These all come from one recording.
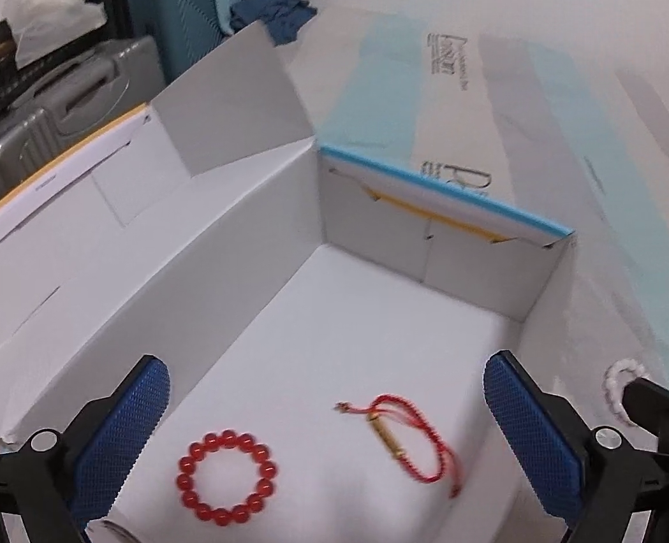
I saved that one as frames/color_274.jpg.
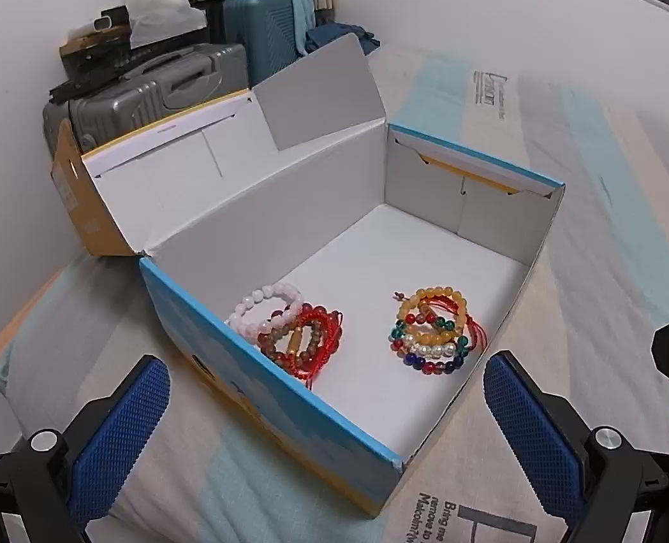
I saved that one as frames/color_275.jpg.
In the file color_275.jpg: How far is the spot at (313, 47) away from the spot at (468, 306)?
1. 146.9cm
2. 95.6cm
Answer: 2
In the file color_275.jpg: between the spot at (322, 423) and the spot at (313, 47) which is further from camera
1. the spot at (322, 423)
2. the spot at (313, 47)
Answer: 2
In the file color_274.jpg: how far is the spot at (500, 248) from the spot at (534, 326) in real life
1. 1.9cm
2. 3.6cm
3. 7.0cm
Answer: 3
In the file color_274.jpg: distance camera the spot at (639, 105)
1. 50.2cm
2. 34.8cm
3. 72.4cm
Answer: 3
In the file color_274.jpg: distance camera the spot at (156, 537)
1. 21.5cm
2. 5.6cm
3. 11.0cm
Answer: 1
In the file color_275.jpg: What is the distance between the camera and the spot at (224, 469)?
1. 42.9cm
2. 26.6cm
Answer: 2
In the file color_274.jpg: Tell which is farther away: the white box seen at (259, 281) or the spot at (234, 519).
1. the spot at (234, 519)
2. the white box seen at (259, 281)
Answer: 2
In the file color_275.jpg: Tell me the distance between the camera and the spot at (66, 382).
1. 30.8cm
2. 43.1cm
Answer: 1
